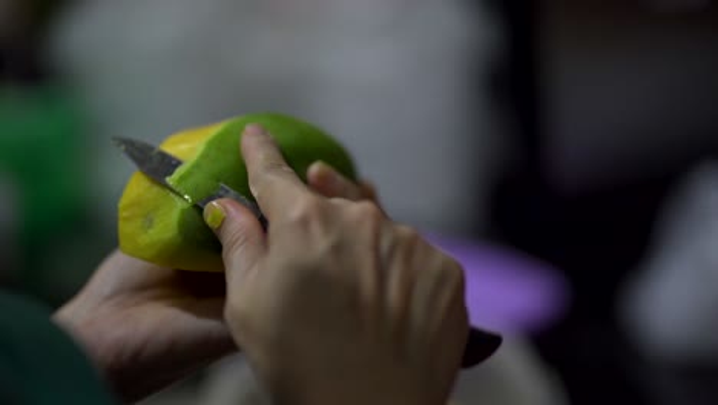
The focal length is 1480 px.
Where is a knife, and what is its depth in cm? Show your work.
Location: (171, 164)
Endpoints: (112, 140), (493, 352)
Apparent size = √((493 − 112)² + (352 − 140)²) = 436 px
True size ≈ 21.1 cm
Depth = focal length × true size / apparent size = 1480 × 21.1 / 436 = 71.6 cm
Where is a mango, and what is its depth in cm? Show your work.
Location: (201, 177)
Endpoints: (121, 241), (312, 125)
Apparent size = √((312 − 121)² + (241 − 125)²) = 223 px
True size ≈ 10.8 cm
Depth = focal length × true size / apparent size = 1480 × 10.8 / 223 = 71.7 cm
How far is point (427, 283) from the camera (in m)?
0.64
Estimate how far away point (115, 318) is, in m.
0.79
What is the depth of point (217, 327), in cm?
75.6
